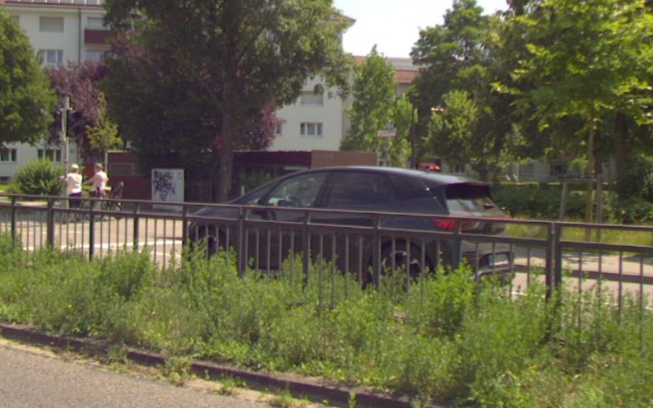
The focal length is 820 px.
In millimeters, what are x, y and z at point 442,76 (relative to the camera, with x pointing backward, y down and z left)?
(-73974, -10903, -9956)

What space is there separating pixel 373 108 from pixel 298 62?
20126 mm

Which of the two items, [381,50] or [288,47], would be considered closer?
[288,47]

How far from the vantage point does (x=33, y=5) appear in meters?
63.3

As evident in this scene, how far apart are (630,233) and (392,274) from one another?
260 centimetres

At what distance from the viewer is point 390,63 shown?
50791mm

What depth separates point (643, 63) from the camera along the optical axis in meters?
15.8

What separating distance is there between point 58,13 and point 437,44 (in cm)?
3407

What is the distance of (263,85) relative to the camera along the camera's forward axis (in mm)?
28899

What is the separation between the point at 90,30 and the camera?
208 feet

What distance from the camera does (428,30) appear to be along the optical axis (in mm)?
78695

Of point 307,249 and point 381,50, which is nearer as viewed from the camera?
point 307,249

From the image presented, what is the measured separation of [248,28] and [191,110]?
352cm

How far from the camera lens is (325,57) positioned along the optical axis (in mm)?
30120

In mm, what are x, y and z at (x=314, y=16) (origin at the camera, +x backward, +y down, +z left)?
(-26628, -5931, 431)

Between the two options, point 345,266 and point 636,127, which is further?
point 636,127

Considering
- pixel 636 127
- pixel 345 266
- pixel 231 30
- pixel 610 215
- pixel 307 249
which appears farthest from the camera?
pixel 231 30

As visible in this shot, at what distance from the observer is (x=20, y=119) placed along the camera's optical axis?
136ft

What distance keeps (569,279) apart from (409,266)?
1739 millimetres

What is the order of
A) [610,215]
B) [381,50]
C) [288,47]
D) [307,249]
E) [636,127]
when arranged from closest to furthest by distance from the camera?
[610,215], [307,249], [636,127], [288,47], [381,50]

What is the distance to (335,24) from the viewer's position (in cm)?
3032

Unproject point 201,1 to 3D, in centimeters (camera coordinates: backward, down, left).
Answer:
(-2630, -645, 411)

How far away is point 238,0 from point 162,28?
2.83m
